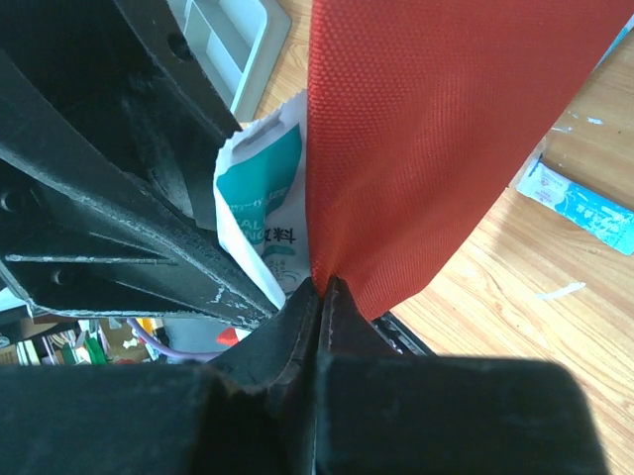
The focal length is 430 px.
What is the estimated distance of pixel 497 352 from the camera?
0.308m

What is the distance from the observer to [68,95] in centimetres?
12.4

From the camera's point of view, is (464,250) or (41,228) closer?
(41,228)

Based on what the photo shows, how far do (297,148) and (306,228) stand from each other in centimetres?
2.3

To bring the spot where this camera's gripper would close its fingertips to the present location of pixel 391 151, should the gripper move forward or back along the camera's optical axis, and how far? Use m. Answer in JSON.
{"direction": "back", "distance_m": 0.035}

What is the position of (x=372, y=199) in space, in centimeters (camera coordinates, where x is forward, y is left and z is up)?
(12.3, -1.6, 1.1)

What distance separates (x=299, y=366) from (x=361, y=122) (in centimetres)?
5.9

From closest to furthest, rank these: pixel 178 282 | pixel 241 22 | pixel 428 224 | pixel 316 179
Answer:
pixel 316 179
pixel 178 282
pixel 428 224
pixel 241 22

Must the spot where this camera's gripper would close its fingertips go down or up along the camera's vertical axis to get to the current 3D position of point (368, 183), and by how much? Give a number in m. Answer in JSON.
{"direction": "up", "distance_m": 0.032}

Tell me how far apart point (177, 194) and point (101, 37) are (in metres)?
0.053

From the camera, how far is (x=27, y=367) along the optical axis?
36 mm

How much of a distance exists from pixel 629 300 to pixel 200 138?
0.817 feet

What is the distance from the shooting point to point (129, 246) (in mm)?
121

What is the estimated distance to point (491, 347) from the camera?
31.1cm

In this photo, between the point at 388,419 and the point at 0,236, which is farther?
the point at 0,236

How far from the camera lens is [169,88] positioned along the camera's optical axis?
125 mm

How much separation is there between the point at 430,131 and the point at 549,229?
18.8 cm

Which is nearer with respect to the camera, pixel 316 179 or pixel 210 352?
pixel 316 179

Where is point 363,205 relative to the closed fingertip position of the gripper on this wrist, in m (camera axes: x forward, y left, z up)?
(-0.028, -0.012, 0.026)

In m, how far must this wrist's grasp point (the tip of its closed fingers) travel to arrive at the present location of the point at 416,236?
0.040

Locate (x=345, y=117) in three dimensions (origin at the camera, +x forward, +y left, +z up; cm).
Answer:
(9.9, -0.7, 2.8)

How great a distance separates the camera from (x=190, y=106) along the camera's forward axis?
4.98 inches

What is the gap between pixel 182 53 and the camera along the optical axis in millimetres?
130

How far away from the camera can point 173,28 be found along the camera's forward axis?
13.0 centimetres

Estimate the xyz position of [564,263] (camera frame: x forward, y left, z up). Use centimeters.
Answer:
(26.0, -15.7, -1.7)

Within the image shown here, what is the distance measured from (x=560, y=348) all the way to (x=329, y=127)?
0.254 metres

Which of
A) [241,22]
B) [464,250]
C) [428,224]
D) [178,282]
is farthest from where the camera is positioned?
[241,22]
